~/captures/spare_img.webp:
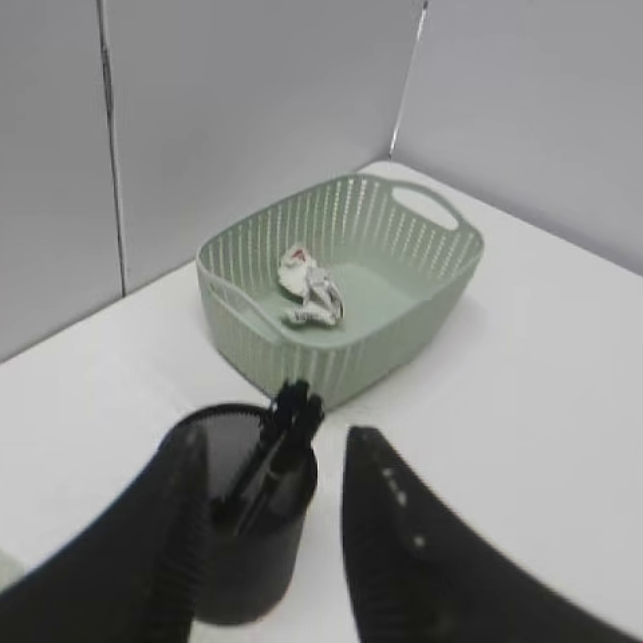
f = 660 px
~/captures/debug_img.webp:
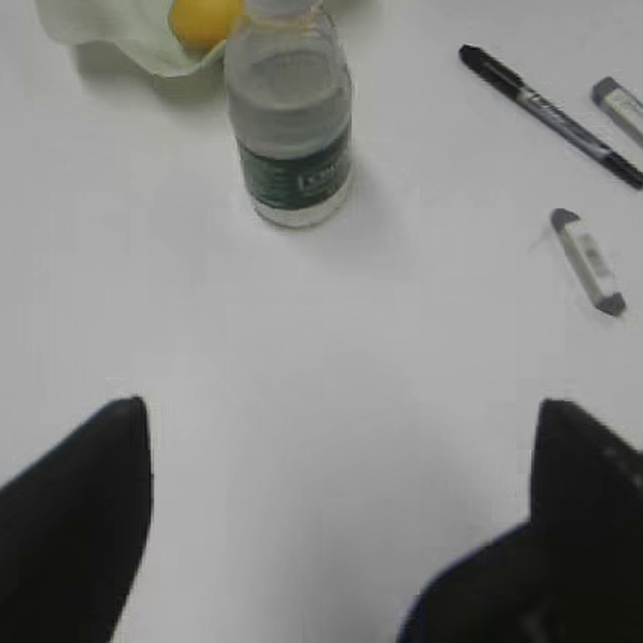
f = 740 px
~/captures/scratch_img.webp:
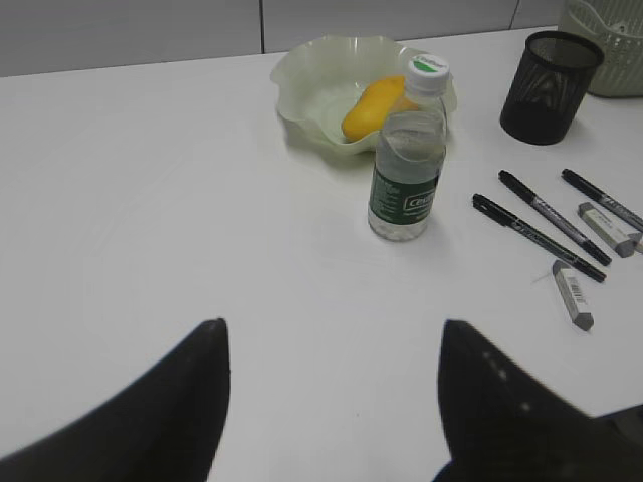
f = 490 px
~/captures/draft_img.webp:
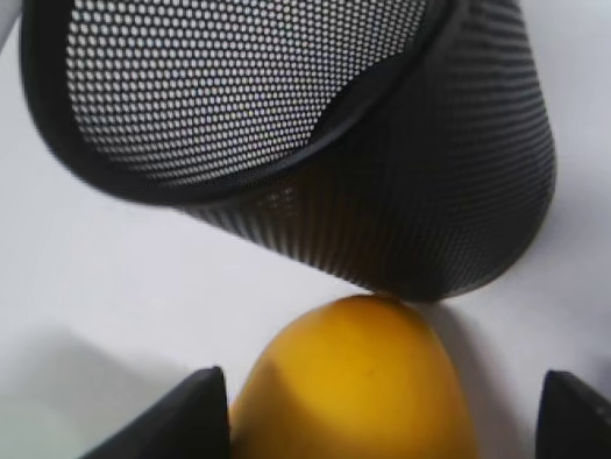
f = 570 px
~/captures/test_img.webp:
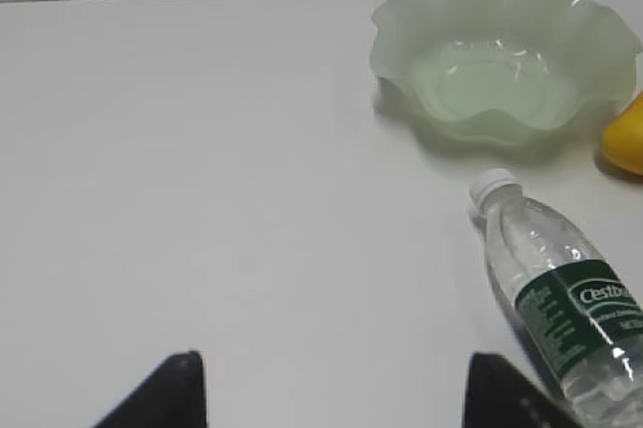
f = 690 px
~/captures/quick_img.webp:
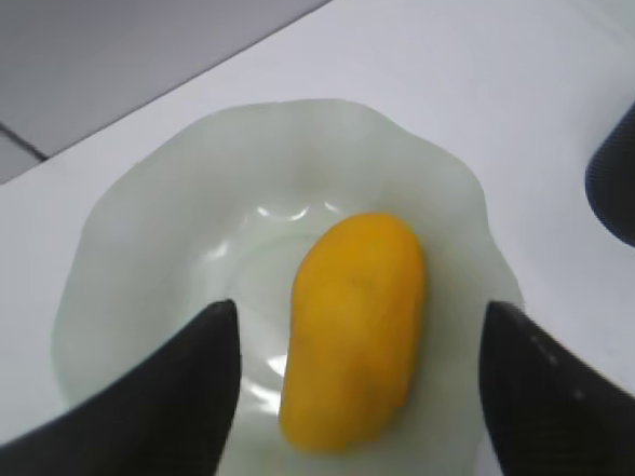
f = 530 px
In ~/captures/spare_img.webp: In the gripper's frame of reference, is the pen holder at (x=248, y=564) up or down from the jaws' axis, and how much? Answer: 5.9 inches down
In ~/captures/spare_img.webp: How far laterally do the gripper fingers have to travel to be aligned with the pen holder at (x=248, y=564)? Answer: 0.4 inches to the left
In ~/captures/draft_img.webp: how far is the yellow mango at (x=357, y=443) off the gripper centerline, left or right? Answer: 0.2 inches to the left
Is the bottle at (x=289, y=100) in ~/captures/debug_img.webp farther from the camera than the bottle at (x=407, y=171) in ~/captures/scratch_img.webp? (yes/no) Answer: no
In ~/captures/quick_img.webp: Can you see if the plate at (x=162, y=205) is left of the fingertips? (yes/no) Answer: yes
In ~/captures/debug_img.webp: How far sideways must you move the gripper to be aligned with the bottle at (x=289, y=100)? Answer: 0.7 inches to the left
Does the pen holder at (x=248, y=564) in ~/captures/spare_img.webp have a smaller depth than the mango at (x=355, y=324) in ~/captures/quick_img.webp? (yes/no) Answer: no
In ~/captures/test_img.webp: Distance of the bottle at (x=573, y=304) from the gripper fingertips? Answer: 11.3 inches
